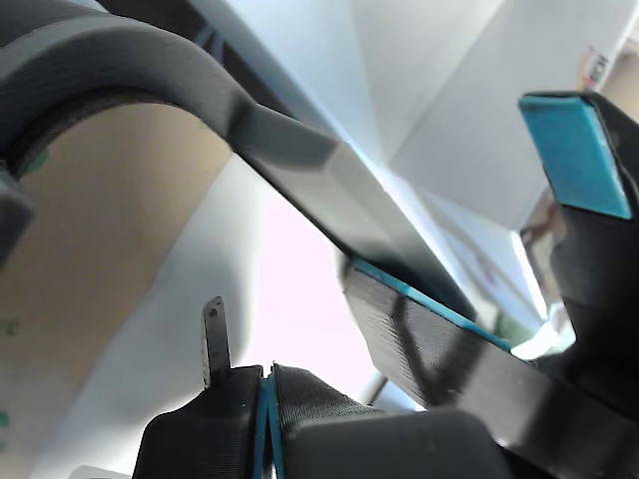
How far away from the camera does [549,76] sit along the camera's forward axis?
0.318 meters

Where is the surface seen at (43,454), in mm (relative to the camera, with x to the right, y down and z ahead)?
(-51, 35, 106)

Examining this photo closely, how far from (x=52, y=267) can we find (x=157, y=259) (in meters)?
0.021

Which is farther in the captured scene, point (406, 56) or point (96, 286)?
point (406, 56)

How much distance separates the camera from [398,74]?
1.010 ft

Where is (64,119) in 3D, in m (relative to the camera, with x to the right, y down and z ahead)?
(-0.037, -0.019, 0.086)

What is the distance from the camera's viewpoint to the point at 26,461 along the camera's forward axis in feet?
0.336

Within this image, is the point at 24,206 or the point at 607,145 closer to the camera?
the point at 24,206

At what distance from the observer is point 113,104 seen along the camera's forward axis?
3.53 inches

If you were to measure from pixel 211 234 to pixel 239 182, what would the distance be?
1.0 cm

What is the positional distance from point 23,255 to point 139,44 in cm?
3.6

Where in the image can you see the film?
[101,239]

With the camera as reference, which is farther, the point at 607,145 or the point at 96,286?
the point at 607,145

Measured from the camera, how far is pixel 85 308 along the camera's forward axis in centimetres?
10.1

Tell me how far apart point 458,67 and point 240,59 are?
135mm

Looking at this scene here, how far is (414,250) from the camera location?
0.139 metres

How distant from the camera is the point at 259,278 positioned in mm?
132

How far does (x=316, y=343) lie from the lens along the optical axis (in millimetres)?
157
